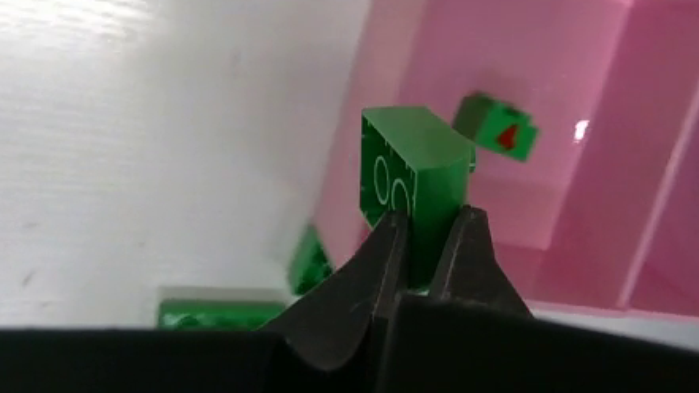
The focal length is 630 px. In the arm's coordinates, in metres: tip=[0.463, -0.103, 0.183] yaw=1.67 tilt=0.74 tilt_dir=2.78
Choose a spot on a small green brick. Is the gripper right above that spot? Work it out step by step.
Small green brick: at (176, 312)
Going straight down, the gripper lands at: (283, 119)
Gap right in the image ≈ -0.055 m
Gap up in the image ≈ -0.089 m
Image right, in the arm's axes = (cos(yaw), sin(yaw)) = (cos(1.67), sin(1.67)) = (-0.099, 0.995)
Image up, in the arm's axes = (-sin(yaw), cos(yaw)) = (-0.995, -0.099)
Move = gap right × image right + gap up × image up = -0.055 × (-0.099, 0.995) + (-0.089) × (-0.995, -0.099) = (0.094, -0.046) m
Goal = tip + move = (0.463, -0.103) + (0.094, -0.046) = (0.557, -0.149) m
Distance to move = √(0.094² + (-0.046)²) = 0.105 m
Lined up (within 0.02 m)? 0.105 ≥ 0.02, so no
